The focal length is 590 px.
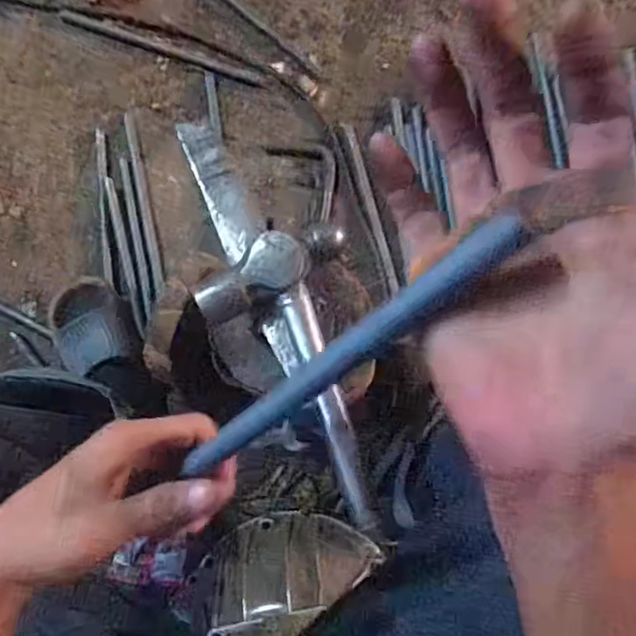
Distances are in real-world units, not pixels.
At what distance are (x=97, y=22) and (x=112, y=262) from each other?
39.6 cm

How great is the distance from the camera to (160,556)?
2.688ft

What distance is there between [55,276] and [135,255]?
0.13m

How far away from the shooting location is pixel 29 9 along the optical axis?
0.98m

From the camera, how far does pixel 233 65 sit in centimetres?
96.5

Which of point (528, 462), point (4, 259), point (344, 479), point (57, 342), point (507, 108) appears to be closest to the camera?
point (528, 462)

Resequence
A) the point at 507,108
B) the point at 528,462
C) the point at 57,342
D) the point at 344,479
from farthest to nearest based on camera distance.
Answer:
the point at 57,342, the point at 344,479, the point at 507,108, the point at 528,462

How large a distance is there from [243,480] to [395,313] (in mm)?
691

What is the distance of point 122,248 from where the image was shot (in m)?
0.90

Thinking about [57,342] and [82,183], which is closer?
[57,342]

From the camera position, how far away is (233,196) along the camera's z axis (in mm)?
567

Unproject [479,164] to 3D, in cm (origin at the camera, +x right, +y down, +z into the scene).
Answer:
(6.1, -5.7, 22.8)

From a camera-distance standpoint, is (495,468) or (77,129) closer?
(495,468)

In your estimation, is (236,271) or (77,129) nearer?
(236,271)

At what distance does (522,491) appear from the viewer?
0.664 feet

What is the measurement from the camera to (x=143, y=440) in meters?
0.31

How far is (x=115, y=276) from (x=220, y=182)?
386 millimetres

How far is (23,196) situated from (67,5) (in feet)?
1.05

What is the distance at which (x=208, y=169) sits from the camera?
22.33 inches

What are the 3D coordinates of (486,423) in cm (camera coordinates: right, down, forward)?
(5.8, 3.7, 20.0)

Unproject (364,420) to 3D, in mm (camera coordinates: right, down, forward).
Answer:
(38, 85, 473)

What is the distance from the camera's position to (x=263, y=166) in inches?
37.15

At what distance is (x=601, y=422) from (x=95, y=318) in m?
0.76
